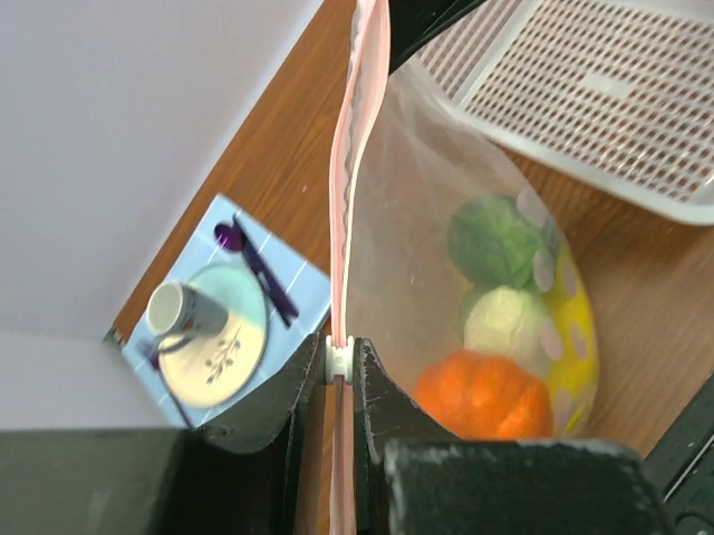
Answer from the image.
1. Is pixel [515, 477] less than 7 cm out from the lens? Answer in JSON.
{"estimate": true}
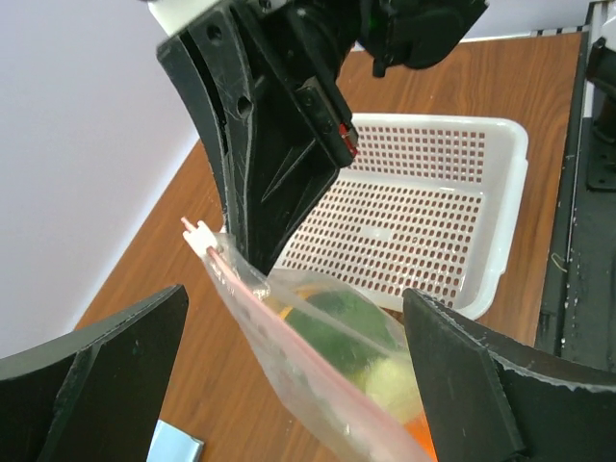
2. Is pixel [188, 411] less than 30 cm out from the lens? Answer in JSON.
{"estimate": false}
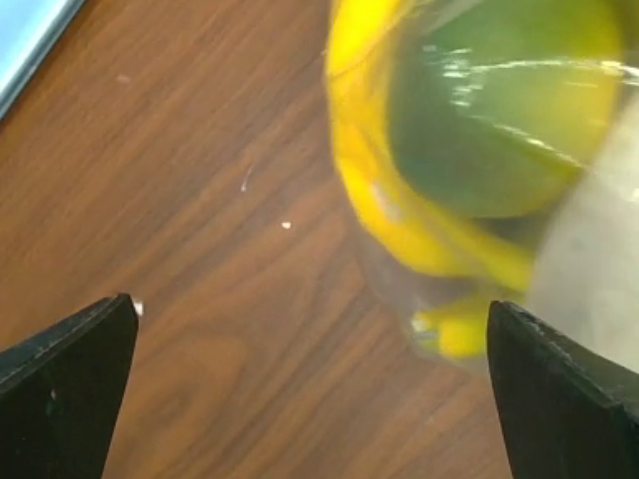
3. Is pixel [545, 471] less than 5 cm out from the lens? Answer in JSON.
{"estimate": false}
